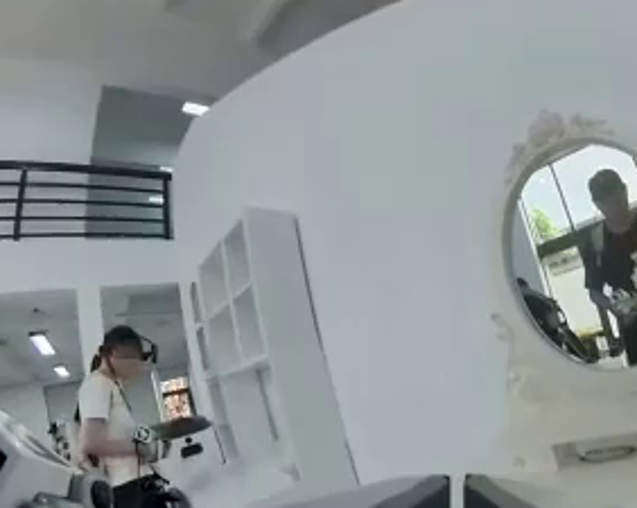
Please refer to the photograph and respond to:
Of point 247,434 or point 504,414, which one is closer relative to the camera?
point 504,414

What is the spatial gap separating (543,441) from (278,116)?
185.9 cm

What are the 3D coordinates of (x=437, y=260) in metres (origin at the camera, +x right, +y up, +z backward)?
(0.330, -0.014, -0.937)

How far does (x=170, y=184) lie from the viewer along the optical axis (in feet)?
13.74

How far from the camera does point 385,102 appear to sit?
1.18 meters

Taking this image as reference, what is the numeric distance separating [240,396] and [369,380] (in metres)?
1.00

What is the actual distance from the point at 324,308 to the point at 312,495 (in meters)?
0.75

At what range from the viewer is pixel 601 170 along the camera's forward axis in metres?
0.57

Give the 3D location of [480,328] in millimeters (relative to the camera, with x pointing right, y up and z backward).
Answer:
(410, -191, -801)

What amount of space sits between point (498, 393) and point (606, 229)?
504 mm

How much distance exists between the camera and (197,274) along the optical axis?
203.0 cm

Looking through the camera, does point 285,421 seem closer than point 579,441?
No

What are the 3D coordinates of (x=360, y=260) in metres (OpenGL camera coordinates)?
(0.145, -0.023, -1.235)

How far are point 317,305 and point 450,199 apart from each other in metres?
0.76

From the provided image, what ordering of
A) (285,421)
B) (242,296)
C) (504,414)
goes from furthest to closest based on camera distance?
1. (242,296)
2. (285,421)
3. (504,414)

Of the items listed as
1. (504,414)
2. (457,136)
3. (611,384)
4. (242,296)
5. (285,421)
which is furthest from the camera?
(242,296)

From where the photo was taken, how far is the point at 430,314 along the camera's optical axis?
95.0 centimetres

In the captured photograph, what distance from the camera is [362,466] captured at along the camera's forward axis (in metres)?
1.21

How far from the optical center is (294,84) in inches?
69.46

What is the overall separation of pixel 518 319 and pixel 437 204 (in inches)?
16.24

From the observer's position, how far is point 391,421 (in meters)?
1.08

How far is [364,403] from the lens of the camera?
1.20 meters
